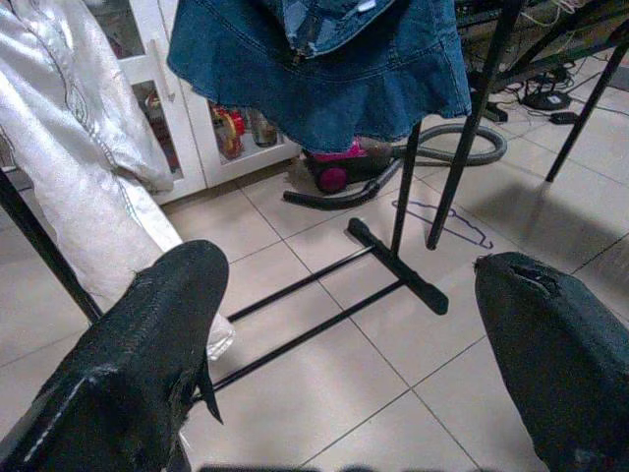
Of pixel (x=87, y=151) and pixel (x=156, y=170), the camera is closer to pixel (x=87, y=151).
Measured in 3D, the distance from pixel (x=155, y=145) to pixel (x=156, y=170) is fifty-one millimetres.
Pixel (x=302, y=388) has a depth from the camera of eight hundred twenty-nine millimetres.
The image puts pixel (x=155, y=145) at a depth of five hundred ninety millimetres.
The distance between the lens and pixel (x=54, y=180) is three hundred forty-eight millimetres.
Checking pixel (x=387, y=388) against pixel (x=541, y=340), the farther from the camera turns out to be pixel (x=387, y=388).
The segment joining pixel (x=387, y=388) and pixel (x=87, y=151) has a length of seven hundred one millimetres.
